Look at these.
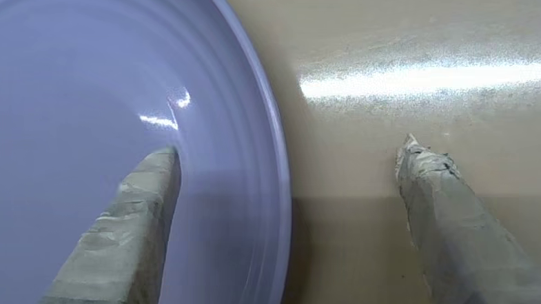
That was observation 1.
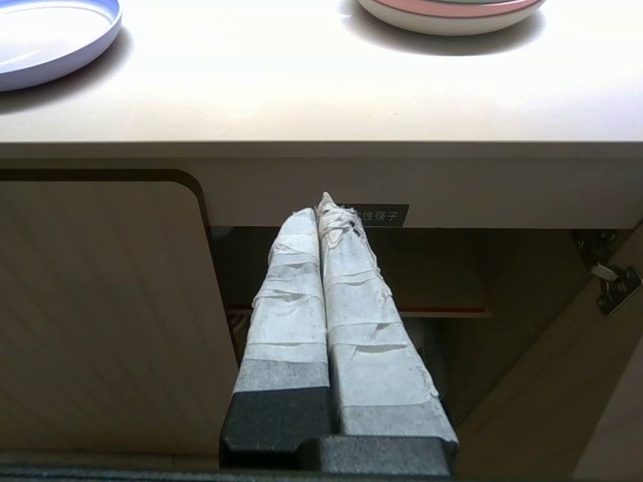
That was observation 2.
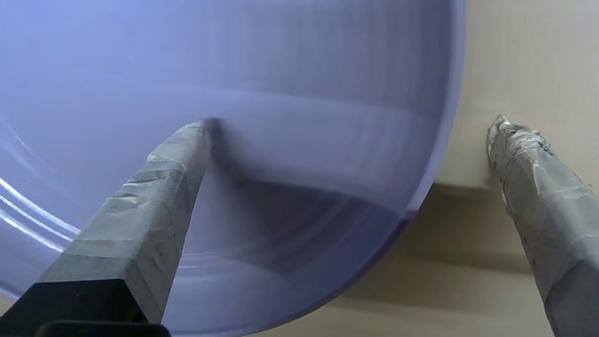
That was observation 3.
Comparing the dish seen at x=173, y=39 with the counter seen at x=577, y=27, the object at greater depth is the dish.
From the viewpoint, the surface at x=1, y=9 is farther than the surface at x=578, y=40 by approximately 0.031 m.
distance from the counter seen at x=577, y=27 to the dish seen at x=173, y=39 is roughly 0.121 m
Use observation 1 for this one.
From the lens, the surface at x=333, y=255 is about 0.142 m away.
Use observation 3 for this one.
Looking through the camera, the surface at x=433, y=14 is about 0.107 m away.
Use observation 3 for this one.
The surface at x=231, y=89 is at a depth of 0.134 m.
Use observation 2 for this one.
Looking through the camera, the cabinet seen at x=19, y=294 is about 0.460 m away.
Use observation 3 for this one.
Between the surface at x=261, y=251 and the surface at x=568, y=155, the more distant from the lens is the surface at x=261, y=251.
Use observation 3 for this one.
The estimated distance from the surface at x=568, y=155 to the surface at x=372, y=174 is 0.061 m.
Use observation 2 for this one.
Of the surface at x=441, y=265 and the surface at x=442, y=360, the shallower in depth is the surface at x=441, y=265.
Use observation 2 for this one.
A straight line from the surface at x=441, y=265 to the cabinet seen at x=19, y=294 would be 0.649 m long.
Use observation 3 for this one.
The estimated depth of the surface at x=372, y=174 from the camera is 0.128 m.
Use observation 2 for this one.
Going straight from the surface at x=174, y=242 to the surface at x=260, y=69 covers 0.175 m.
